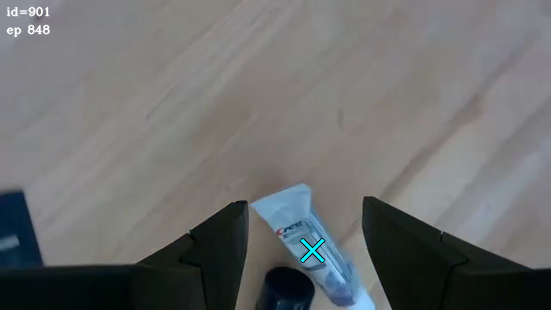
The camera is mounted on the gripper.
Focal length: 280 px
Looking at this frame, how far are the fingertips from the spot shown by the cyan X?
About 5.1 centimeters.
